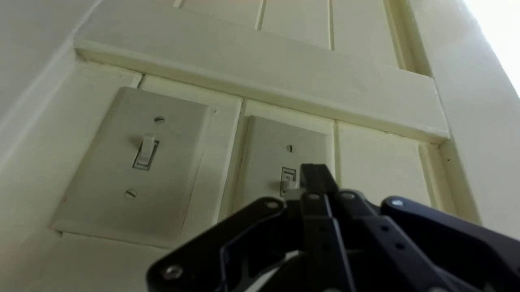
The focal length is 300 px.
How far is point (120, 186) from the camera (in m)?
0.18
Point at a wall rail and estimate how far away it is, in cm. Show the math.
Pixel: (260, 69)
Edges: (86, 22), (442, 108)
Span in pixels = √((442 − 86)² + (108 − 22)²) = 366 px
Physical span ≈ 31.8 cm
Depth = focal length × physical span / span in pixels = 300 × 31.8 / 366 = 26.1 cm
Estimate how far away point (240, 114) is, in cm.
24.1
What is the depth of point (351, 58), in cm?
29.1
